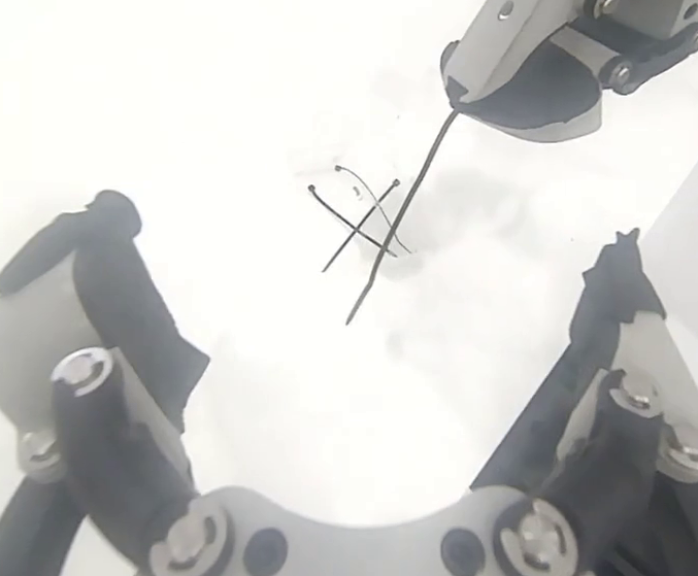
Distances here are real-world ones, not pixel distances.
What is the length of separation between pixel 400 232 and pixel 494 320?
10.3 centimetres

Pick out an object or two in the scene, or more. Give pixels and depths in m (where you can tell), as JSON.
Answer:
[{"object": "crossed spares", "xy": [355, 225], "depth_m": 0.360}, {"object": "thin black zip tie", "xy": [411, 192]}, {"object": "table", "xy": [50, 45], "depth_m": 0.342}]

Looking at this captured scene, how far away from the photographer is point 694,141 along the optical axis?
406 millimetres

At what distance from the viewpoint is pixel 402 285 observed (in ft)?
1.185

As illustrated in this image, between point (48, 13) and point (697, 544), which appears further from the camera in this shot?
point (48, 13)

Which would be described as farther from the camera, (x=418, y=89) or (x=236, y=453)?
(x=418, y=89)

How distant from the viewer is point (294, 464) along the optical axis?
1.121ft

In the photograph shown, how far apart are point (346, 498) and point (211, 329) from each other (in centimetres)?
15.1

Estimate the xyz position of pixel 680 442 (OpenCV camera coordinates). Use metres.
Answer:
(0.057, 0.026, 0.080)

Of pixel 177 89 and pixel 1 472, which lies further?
pixel 177 89

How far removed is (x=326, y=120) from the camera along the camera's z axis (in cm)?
36.4

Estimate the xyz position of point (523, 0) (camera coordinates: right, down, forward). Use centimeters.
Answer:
(5.1, -8.4, 12.0)

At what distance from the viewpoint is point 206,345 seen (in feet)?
1.116

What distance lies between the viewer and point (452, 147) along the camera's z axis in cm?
37.6

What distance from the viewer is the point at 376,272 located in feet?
1.180

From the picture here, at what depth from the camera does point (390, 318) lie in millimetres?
358

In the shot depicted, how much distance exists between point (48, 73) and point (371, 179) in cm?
25.7

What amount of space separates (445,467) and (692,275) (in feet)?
3.632
